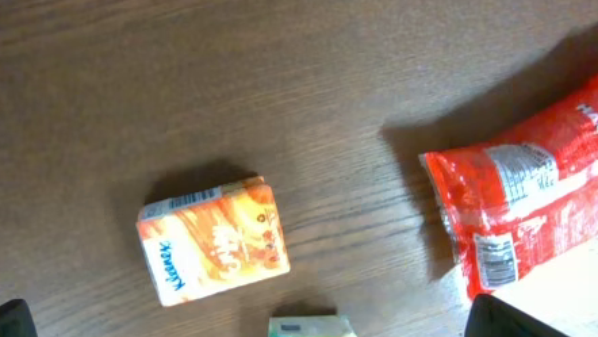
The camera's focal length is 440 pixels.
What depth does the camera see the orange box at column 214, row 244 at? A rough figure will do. 9 inches.
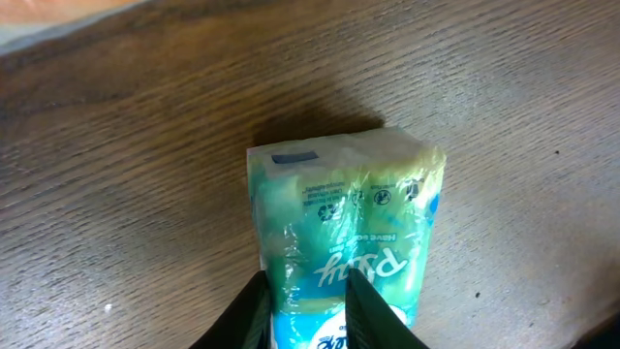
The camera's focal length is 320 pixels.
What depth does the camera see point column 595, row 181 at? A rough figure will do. 7 inches.
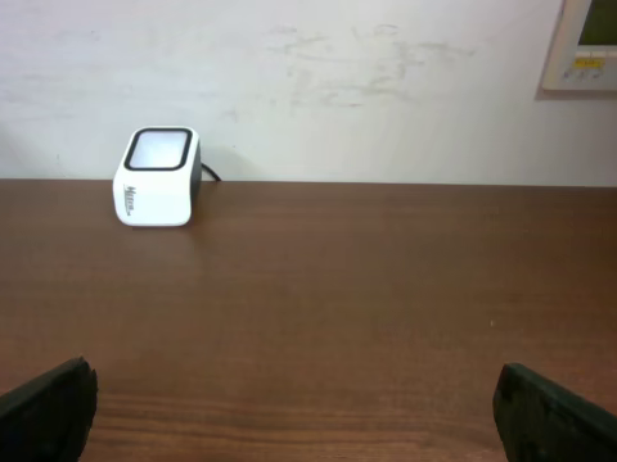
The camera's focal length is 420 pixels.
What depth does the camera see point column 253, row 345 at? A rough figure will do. 13 inches.
